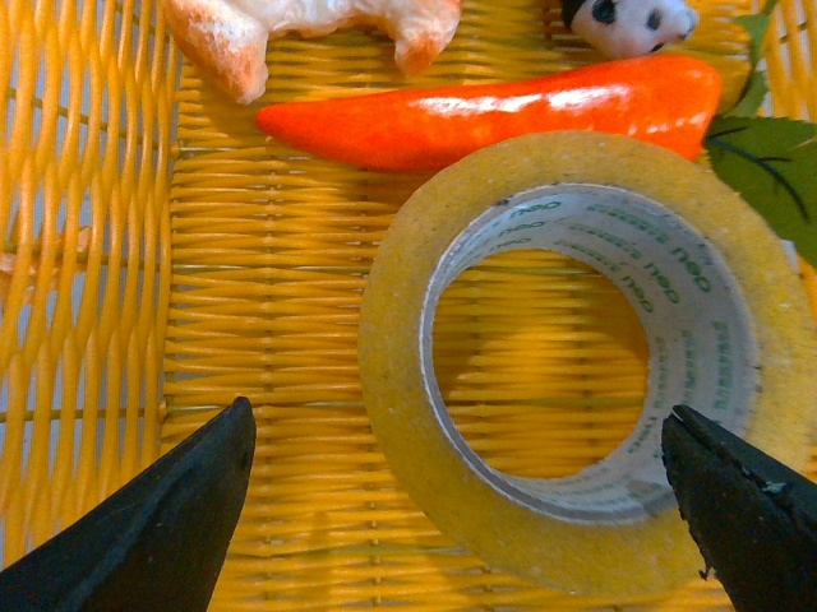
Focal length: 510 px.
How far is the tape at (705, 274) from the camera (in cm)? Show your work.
Physical size ≈ 10.7 cm
Opposite edges: (429, 517), (737, 195)
Size in the image = sqrt((737 - 429)^2 + (517 - 195)^2) = 446 px
Distance = focal length * physical size / size in the image = 510 * 10.7 / 446 = 12.2 cm
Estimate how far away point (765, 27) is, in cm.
17.0
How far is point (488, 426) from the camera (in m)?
0.16
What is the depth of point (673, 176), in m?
0.13
